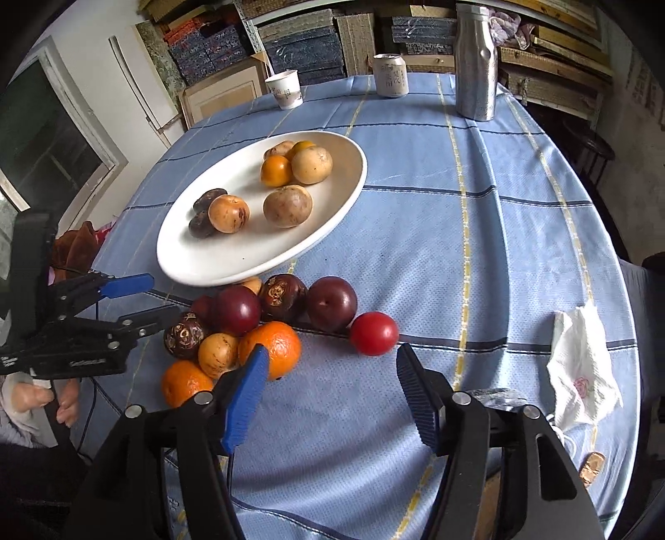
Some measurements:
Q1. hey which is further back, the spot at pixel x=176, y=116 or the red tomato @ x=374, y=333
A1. the spot at pixel x=176, y=116

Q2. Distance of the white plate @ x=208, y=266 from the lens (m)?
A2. 0.237 m

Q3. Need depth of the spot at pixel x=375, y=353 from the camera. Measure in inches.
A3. 6.6 in

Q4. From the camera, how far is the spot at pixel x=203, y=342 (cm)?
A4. 17.6 cm

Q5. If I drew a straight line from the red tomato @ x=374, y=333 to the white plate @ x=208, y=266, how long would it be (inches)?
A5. 7.0 in

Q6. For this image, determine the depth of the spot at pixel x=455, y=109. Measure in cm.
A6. 33.7 cm

